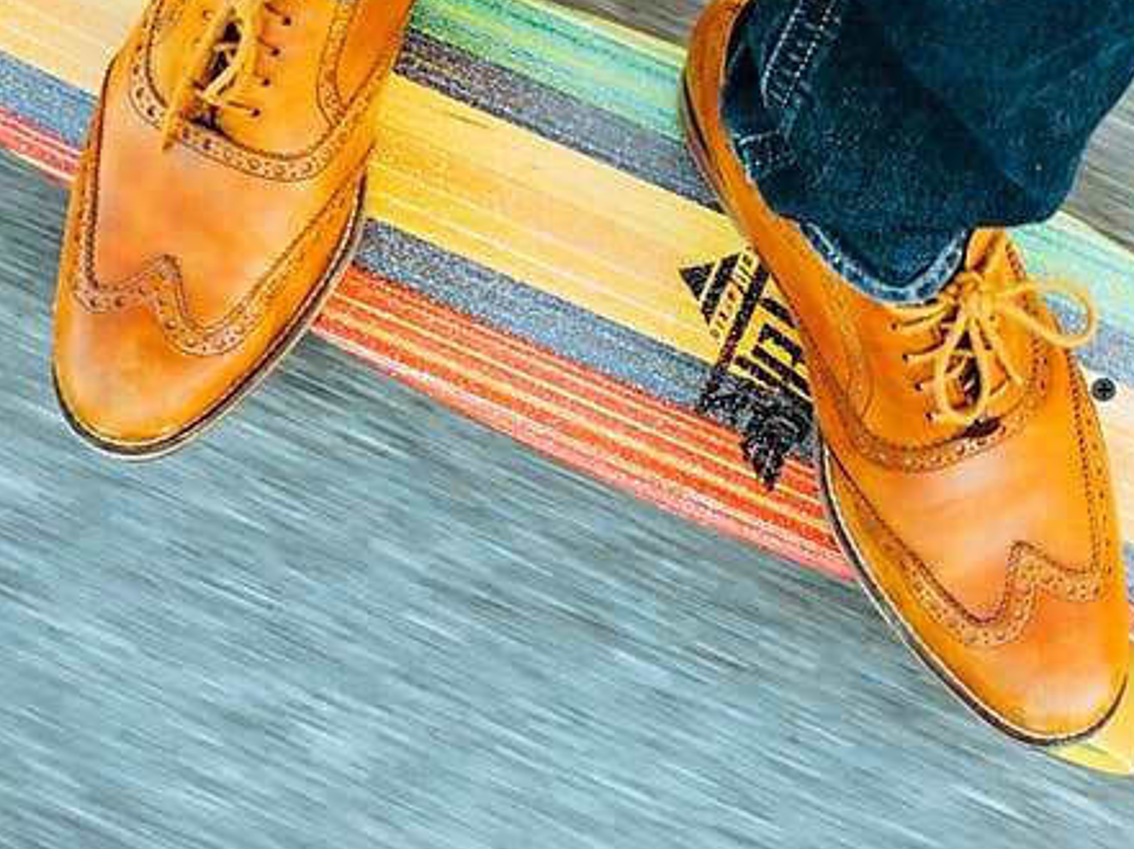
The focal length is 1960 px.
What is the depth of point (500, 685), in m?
0.768
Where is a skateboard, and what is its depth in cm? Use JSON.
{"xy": [675, 304], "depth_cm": 75.7}
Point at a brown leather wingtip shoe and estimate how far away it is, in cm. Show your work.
Location: (952, 456)
Edges: (711, 3), (1101, 724)
Apparent size = sqrt((1101 - 711)^2 + (724 - 3)^2) = 820 px
Physical size: about 29.5 cm
Depth = focal length * physical size / apparent size = 1960 * 29.5 / 820 = 70.5 cm
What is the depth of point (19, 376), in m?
0.775
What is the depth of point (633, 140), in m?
0.767
